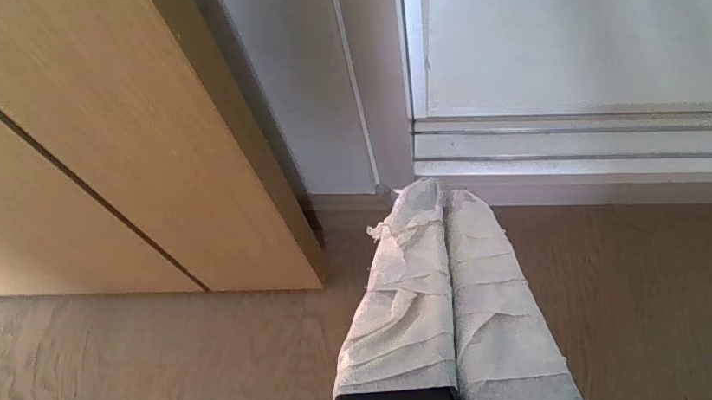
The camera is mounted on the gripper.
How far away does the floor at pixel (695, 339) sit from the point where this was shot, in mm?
659 mm

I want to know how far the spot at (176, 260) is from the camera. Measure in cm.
64.6 cm

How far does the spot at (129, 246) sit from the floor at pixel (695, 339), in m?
0.661 m

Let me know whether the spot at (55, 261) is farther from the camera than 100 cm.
no

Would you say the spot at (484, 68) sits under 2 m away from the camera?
yes

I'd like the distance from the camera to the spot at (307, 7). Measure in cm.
45.6 cm

